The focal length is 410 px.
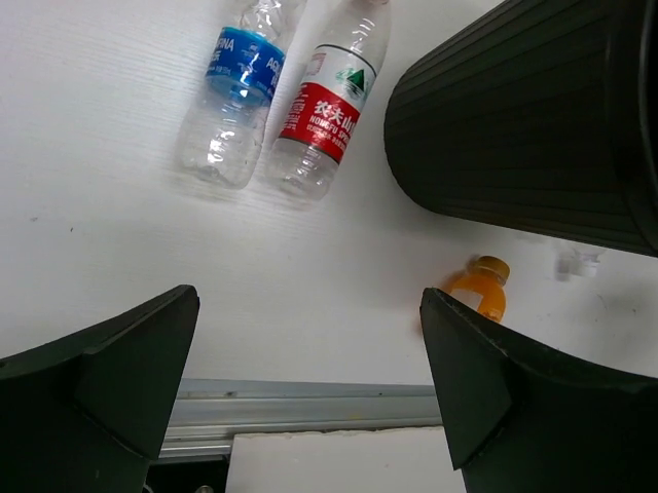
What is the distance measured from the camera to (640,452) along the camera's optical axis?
0.051 meters

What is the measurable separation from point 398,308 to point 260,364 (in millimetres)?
167

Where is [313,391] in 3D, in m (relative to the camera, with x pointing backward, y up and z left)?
(-0.444, -0.156, 0.009)

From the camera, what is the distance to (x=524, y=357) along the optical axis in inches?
3.22

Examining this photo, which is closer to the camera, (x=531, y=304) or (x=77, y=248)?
(x=77, y=248)

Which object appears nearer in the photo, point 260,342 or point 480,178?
point 480,178

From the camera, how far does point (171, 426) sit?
1.308ft

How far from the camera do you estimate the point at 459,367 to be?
0.108m

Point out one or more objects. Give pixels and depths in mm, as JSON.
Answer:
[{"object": "blue-labelled bottle", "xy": [234, 98], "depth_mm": 335}]

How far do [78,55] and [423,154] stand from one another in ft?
0.994

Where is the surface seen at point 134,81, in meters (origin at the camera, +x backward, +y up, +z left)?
(-0.342, 0.144, 0.160)

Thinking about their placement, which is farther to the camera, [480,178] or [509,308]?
[509,308]

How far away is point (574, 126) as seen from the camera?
0.690 feet

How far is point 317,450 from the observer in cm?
44.6

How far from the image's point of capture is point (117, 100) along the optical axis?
33.9 cm

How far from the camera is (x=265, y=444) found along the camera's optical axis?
0.423 meters

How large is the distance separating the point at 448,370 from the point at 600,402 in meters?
0.065

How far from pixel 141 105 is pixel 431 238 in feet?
1.077
